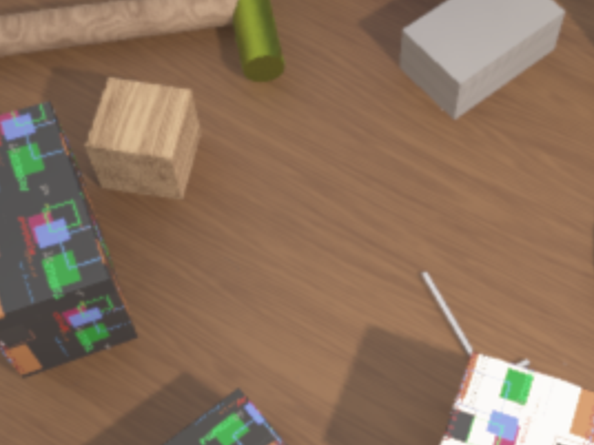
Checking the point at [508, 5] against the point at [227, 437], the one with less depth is the point at [227, 437].
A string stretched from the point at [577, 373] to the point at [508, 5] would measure 24 cm.
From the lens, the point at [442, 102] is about 65 cm away.
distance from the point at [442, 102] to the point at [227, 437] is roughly 26 cm
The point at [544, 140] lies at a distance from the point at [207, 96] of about 22 cm.
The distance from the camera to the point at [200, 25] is 68 cm.
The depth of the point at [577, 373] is 56 cm.
